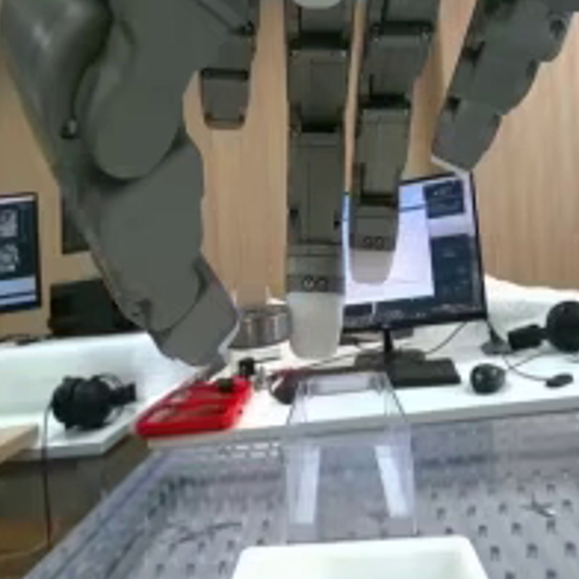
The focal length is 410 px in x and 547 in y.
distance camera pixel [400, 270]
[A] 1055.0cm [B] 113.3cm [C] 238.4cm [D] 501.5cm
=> [B]
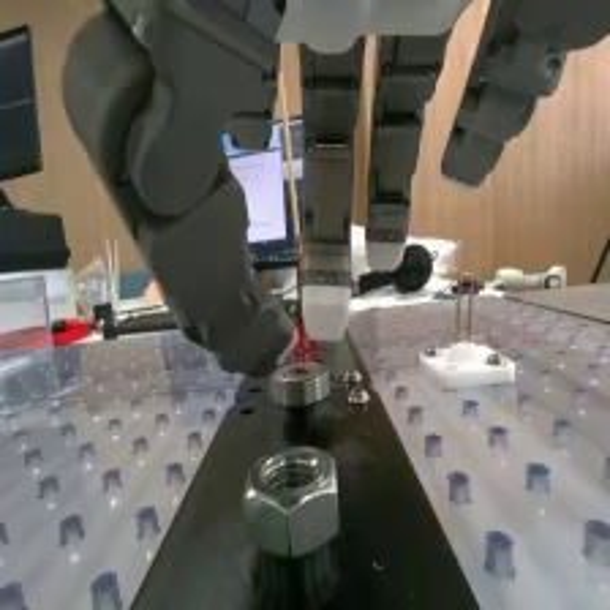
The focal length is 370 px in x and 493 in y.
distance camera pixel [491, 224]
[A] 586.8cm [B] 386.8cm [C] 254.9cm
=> [C]
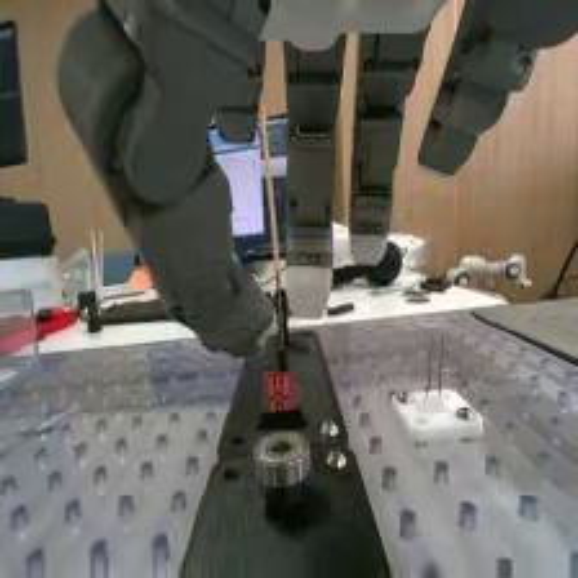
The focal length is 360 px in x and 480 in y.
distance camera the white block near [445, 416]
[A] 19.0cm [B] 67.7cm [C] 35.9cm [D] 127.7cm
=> [A]
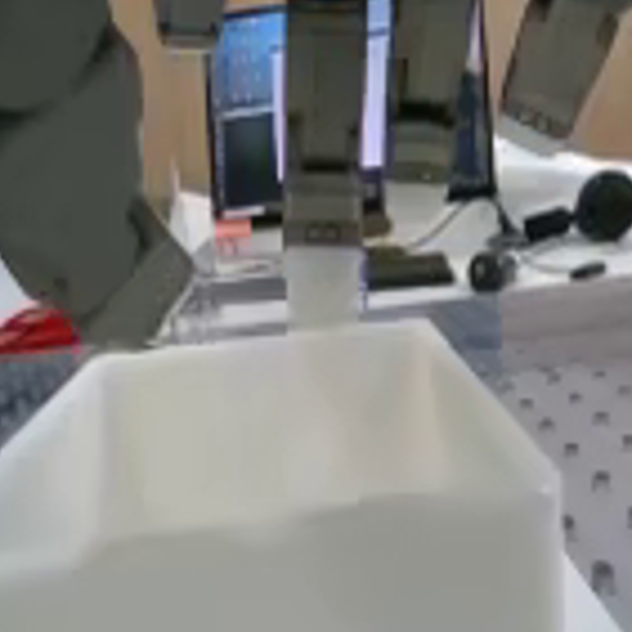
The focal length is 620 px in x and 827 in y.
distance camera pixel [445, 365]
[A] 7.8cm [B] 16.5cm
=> [B]
